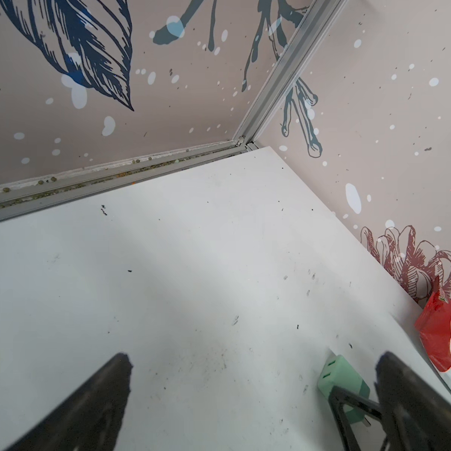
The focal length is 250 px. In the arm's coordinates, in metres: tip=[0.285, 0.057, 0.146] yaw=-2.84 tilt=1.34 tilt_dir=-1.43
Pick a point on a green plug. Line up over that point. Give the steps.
Green plug: at (339, 374)
Where the gripper would land: (136, 433)
Error right in the image ≈ 0.187 m
Error up in the image ≈ 0.057 m
Image right, in the arm's axes = (cos(yaw), sin(yaw)) = (cos(-2.84), sin(-2.84)) = (-0.955, -0.297)
Image up, in the arm's axes = (-sin(yaw), cos(yaw)) = (0.297, -0.955)
Move = error right × image right + error up × image up = 0.187 × (-0.955, -0.297) + 0.057 × (0.297, -0.955) = (-0.162, -0.110) m
New position = tip + move = (0.285, 0.057) + (-0.162, -0.110) = (0.123, -0.053) m
Length of the move = √((-0.162)² + (-0.110)²) = 0.196 m
Lined up before the move (within 0.02 m)? 0.196 ≥ 0.02, so no
